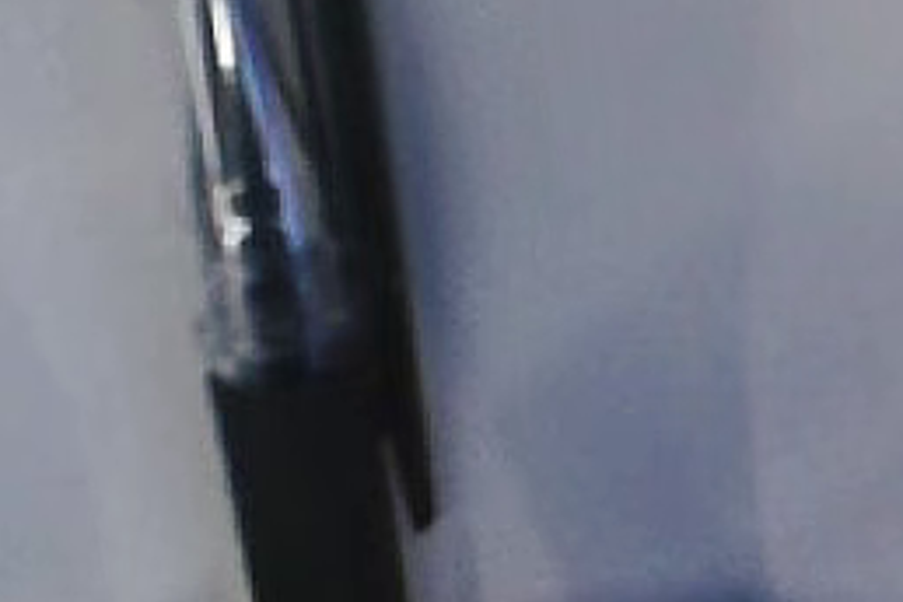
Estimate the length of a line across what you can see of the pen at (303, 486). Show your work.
Physical size: about 1.3 cm
Edge pixels: (232, 499), (429, 465)
Apparent size = sqrt((429 - 232)^2 + (499 - 465)^2) = 200 px
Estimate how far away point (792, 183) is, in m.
0.110
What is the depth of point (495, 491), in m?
0.117
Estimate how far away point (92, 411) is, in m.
0.116
